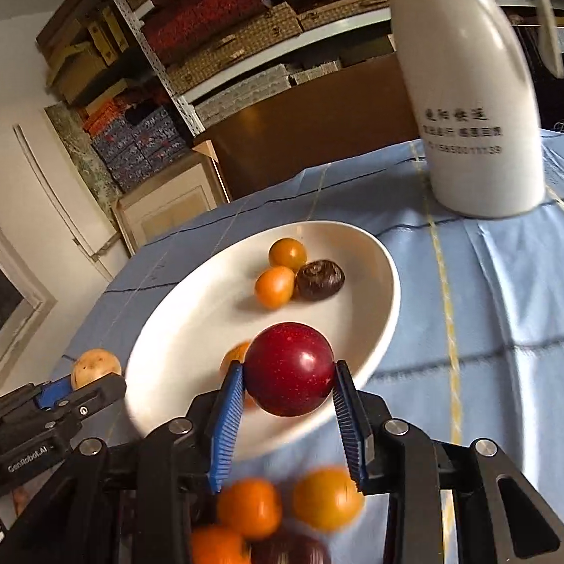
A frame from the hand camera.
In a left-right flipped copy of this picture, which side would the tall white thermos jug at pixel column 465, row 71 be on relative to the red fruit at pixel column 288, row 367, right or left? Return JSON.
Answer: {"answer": "left"}
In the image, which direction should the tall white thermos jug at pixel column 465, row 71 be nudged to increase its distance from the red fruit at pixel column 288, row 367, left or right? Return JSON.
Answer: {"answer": "right"}
